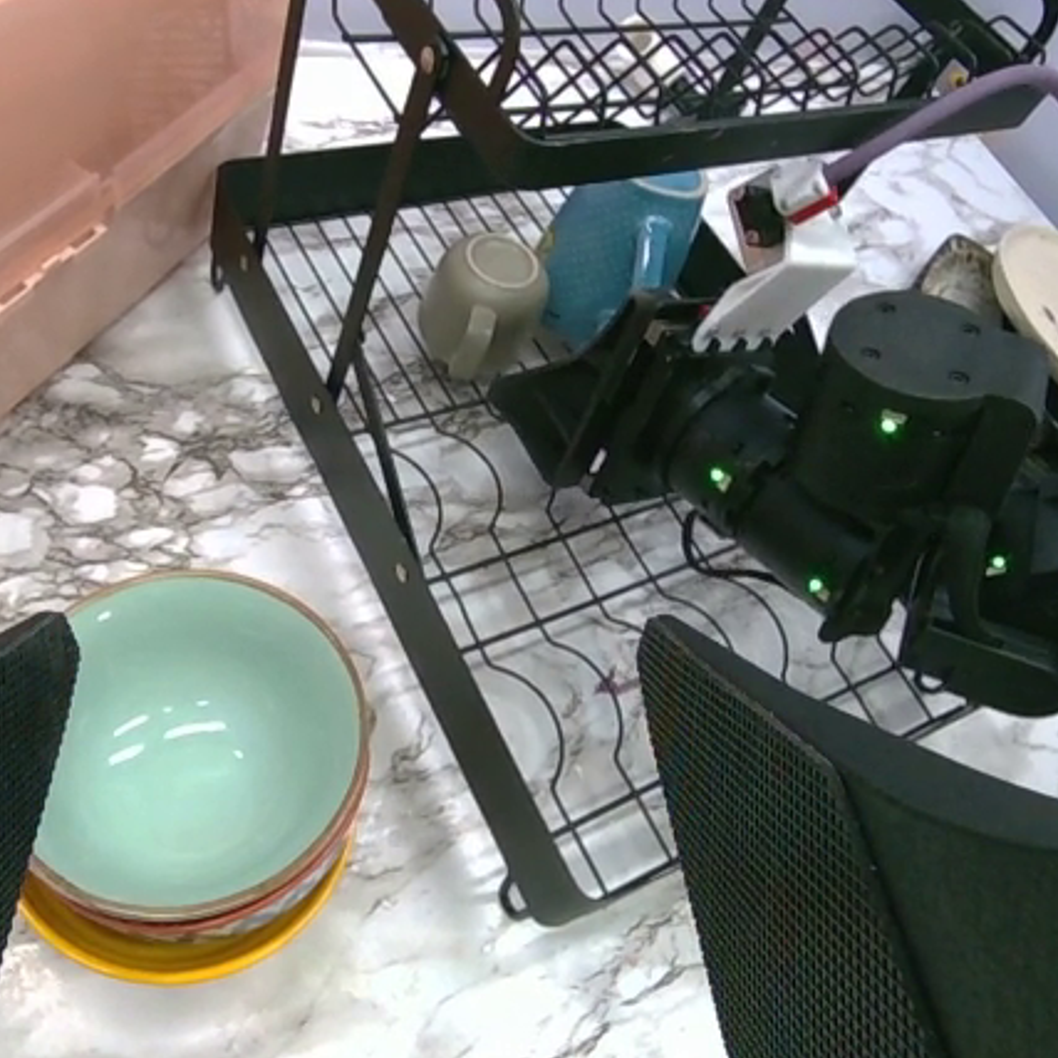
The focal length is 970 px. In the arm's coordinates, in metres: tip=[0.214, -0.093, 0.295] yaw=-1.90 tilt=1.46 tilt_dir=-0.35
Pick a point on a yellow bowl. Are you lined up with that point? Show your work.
Yellow bowl: pixel (182, 955)
Where the gripper would land if it went straight down: (259, 881)
Offset right in the picture ≈ -0.019 m
Offset up in the picture ≈ -0.015 m
Picture right, in the arm's axes = (cos(yaw), sin(yaw)) = (cos(-1.90), sin(-1.90)) = (-0.323, -0.946)
Picture up, in the arm's axes = (-sin(yaw), cos(yaw)) = (0.946, -0.323)
Move = offset right · picture right + offset up · picture up = -0.019 · (-0.323, -0.946) + (-0.015) · (0.946, -0.323) = (-0.008, 0.023) m
Target = tip + move = (0.214, -0.093) + (-0.008, 0.023) = (0.206, -0.070) m
Length of the move = √((-0.008)² + 0.023²) = 0.024 m
Lined up (within 0.02 m)? 0.024 ≥ 0.02, so no
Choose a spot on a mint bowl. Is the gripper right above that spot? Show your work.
Mint bowl: pixel (206, 729)
Where the gripper would land if it went straight down: (259, 881)
Offset right in the picture ≈ -0.020 m
Offset up in the picture ≈ 0.056 m
Picture right, in the arm's axes = (cos(yaw), sin(yaw)) = (cos(-1.90), sin(-1.90)) = (-0.323, -0.946)
Picture up, in the arm's axes = (-sin(yaw), cos(yaw)) = (0.946, -0.323)
Move = offset right · picture right + offset up · picture up = -0.020 · (-0.323, -0.946) + 0.056 · (0.946, -0.323) = (0.059, 0.001) m
Target = tip + move = (0.214, -0.093) + (0.059, 0.001) = (0.273, -0.092) m
Length of the move = √(0.059² + 0.001²) = 0.059 m
Lined up (within 0.02 m)? 0.059 ≥ 0.02, so no
